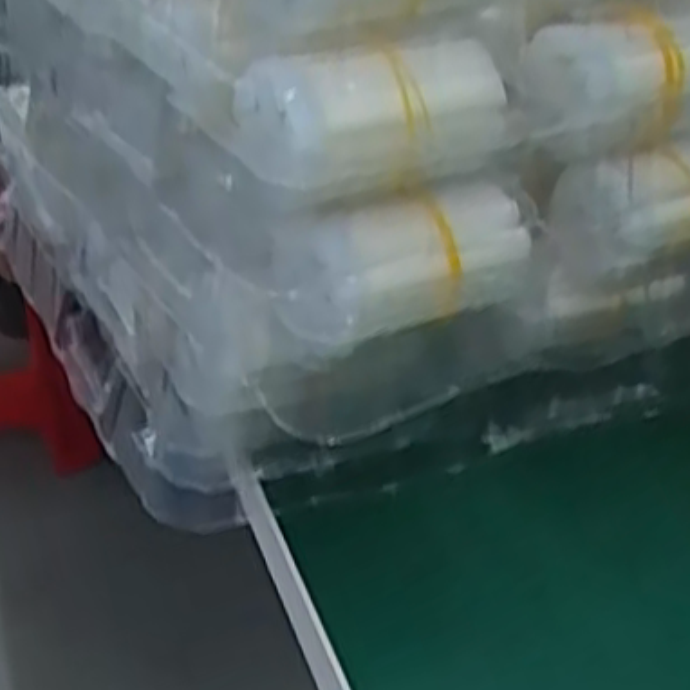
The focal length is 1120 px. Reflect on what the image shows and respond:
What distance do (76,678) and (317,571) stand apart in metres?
0.724

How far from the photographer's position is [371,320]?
0.291 metres

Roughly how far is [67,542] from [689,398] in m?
0.745

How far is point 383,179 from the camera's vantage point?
29.2 cm

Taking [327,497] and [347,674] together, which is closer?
[327,497]

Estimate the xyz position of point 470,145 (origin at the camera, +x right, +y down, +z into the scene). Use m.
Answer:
(0.033, -0.053, 0.299)

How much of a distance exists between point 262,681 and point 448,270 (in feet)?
2.594

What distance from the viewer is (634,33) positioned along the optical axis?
30.9 cm

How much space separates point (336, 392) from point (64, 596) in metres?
0.786

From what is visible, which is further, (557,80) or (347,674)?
(347,674)

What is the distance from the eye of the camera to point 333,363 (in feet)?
0.979

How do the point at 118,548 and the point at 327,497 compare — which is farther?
the point at 118,548

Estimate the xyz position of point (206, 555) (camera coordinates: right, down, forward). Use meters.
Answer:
(-0.124, 0.189, 1.006)

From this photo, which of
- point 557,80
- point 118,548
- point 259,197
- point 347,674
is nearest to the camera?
point 259,197

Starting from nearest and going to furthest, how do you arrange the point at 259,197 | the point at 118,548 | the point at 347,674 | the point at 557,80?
1. the point at 259,197
2. the point at 557,80
3. the point at 347,674
4. the point at 118,548

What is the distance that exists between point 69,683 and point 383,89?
0.861 metres

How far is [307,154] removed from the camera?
0.270m

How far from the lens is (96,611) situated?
3.346 ft

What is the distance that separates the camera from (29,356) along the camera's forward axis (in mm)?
1121

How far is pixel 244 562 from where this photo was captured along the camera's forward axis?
3.315ft

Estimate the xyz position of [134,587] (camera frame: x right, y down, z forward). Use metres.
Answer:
(-0.191, 0.220, 1.015)

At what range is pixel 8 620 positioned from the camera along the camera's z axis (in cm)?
103.1

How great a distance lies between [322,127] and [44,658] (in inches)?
33.91
